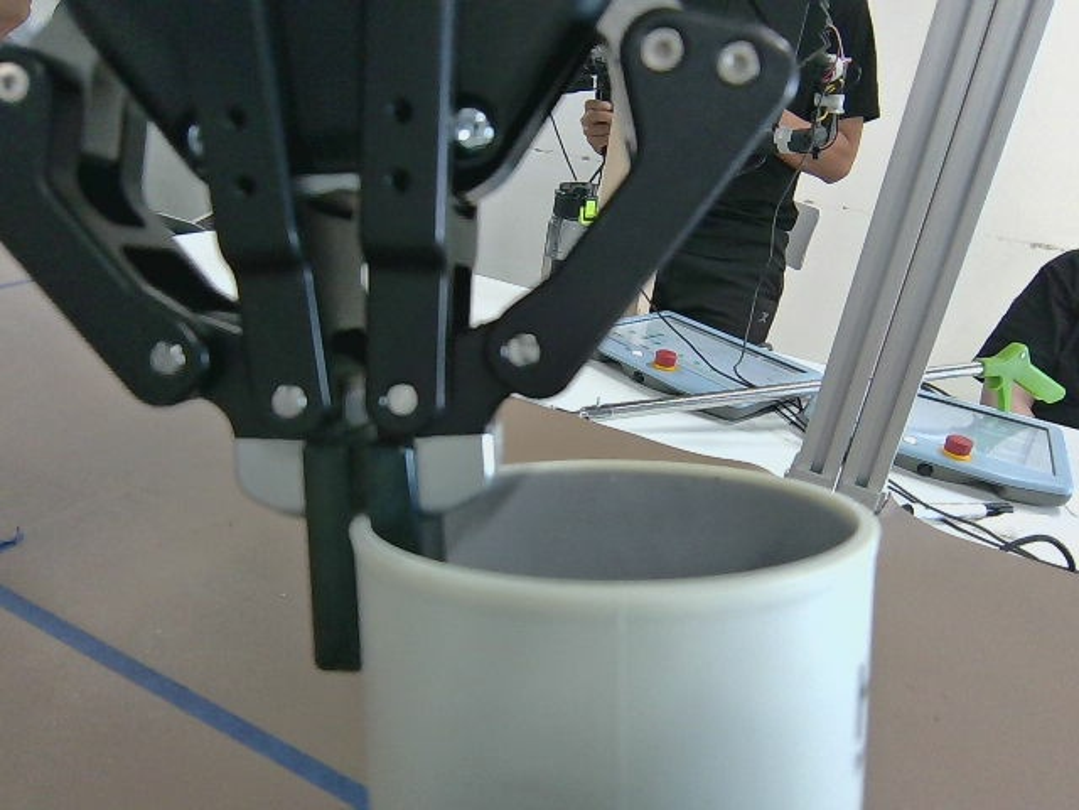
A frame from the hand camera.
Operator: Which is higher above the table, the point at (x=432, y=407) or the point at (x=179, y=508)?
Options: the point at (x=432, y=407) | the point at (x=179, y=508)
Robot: the point at (x=432, y=407)
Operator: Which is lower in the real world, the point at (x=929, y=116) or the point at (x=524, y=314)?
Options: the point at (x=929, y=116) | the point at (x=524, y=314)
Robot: the point at (x=524, y=314)
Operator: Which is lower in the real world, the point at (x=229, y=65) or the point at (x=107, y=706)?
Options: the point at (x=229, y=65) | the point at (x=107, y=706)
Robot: the point at (x=107, y=706)
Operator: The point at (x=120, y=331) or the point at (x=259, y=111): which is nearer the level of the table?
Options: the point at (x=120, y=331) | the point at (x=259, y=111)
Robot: the point at (x=120, y=331)
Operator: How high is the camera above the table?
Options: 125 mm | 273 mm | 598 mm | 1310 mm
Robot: 273 mm
